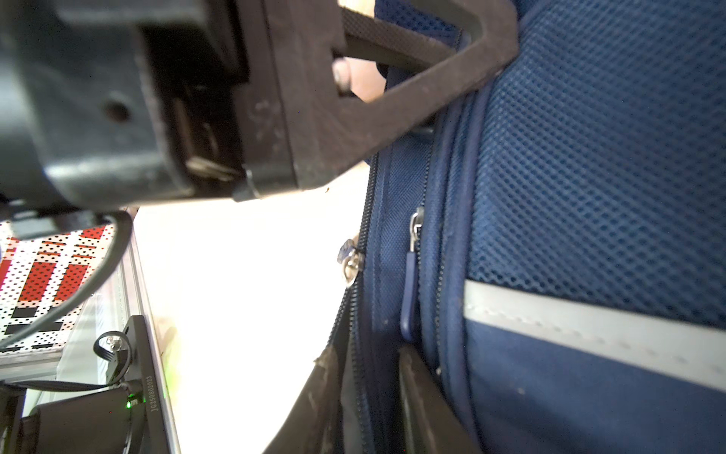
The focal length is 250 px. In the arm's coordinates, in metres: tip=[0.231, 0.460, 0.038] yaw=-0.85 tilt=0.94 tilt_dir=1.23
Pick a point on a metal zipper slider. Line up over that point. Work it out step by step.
Metal zipper slider: pixel (409, 314)
Where the gripper would land: (364, 371)
Gap right in the image ≈ 0.021 m
Gap up in the image ≈ 0.019 m
Image right, in the arm's axes = (cos(yaw), sin(yaw)) = (cos(-0.85), sin(-0.85)) = (0.660, -0.751)
Image up, in the arm's axes = (-sin(yaw), cos(yaw)) = (0.751, 0.660)
Move = gap right × image right + gap up × image up = 0.021 × (0.660, -0.751) + 0.019 × (0.751, 0.660) = (0.028, -0.003) m
Goal = tip + move = (0.231, 0.460) + (0.028, -0.003) = (0.259, 0.457) m
Distance to move = √(0.028² + (-0.003)²) = 0.028 m
Lined up already (within 0.02 m)? 0.028 ≥ 0.02, so no
